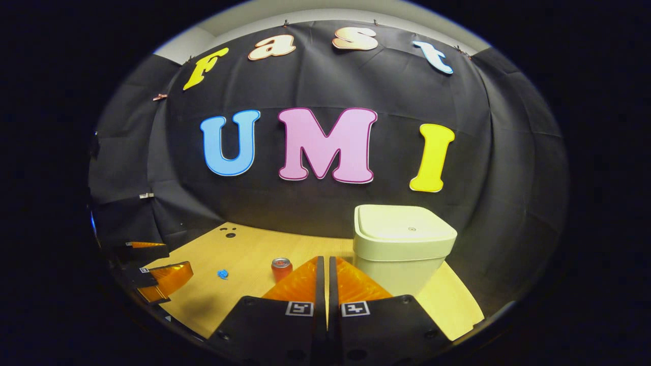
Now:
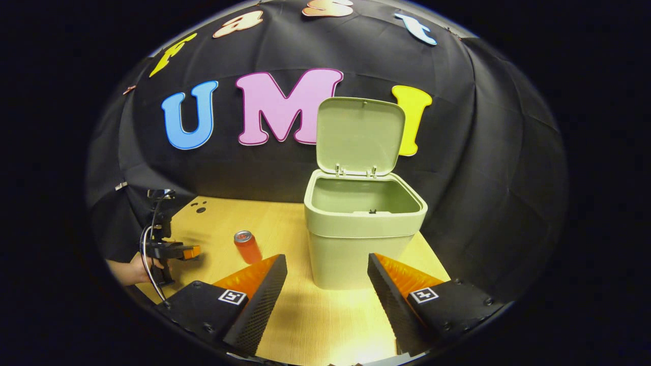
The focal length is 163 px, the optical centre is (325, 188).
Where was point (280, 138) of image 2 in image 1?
[320, 175]
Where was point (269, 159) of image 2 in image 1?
[307, 195]
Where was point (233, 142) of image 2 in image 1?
[273, 175]
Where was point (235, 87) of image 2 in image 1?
[277, 120]
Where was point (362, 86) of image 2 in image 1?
[393, 125]
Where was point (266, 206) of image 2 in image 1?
[298, 238]
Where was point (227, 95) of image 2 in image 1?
[269, 127]
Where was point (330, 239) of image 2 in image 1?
[377, 262]
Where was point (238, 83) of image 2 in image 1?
[280, 117]
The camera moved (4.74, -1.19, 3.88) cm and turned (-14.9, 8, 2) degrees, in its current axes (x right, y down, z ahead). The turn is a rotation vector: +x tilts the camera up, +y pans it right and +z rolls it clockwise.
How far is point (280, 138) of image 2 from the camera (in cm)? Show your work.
In image 1: (320, 175)
Lens distortion: too large to triangulate
Estimated depth ≈ 51.6 cm
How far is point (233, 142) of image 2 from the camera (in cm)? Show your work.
In image 1: (273, 175)
Lens distortion: too large to triangulate
Estimated depth ≈ 51.4 cm
